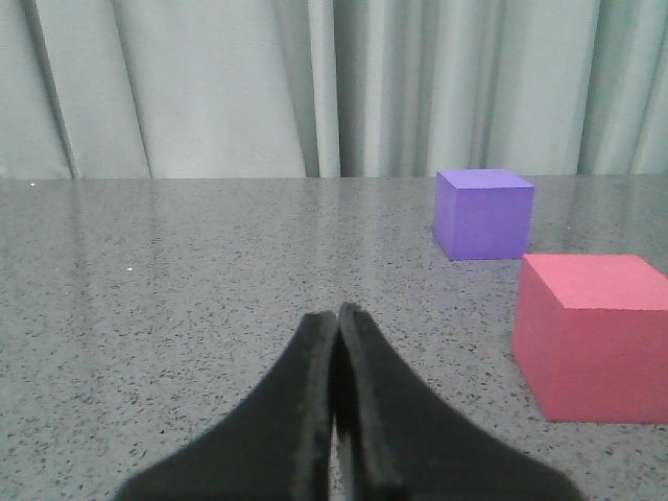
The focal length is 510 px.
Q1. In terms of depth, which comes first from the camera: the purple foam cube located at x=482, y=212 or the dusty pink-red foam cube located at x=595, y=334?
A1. The dusty pink-red foam cube

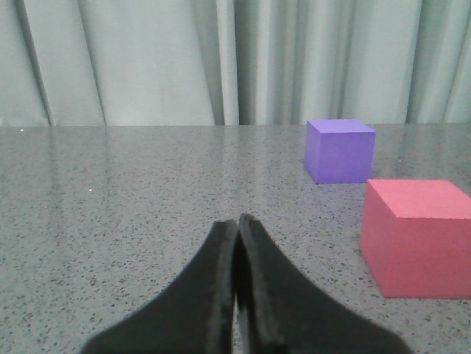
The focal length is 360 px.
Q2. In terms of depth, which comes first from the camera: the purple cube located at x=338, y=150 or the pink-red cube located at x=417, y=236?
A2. The pink-red cube

